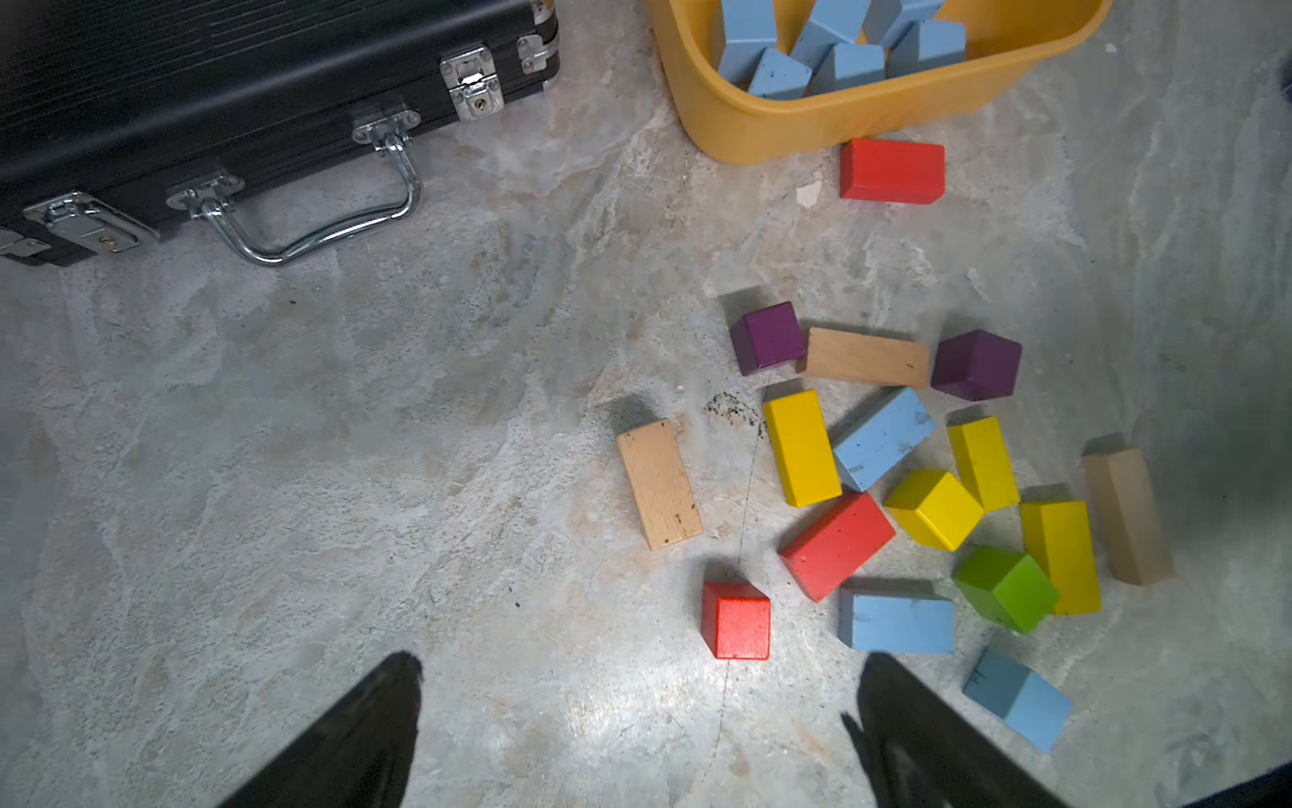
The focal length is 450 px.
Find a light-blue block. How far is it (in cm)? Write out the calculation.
Pixel: (890, 433)
Endpoints: (839, 476), (922, 404)
Size in pixels = sqrt((922 - 839)^2 + (476 - 404)^2) = 110 px
Actual size: about 6.4 cm
Distance = focal length * actual size / size in pixels = 450 * 6.4 / 110 = 26.2 cm
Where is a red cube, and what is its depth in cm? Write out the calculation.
Pixel: (850, 534)
Endpoints: (796, 580), (880, 508)
Size in pixels = sqrt((880 - 796)^2 + (580 - 508)^2) = 111 px
Actual size: about 6.3 cm
Distance = focal length * actual size / size in pixels = 450 * 6.3 / 111 = 25.5 cm
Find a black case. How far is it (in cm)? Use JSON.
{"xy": [150, 93], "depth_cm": 20.0}
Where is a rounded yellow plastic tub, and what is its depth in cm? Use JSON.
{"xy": [742, 127], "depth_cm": 24.1}
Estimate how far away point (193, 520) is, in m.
0.25
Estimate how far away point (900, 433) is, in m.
0.27
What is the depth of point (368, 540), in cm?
25.1
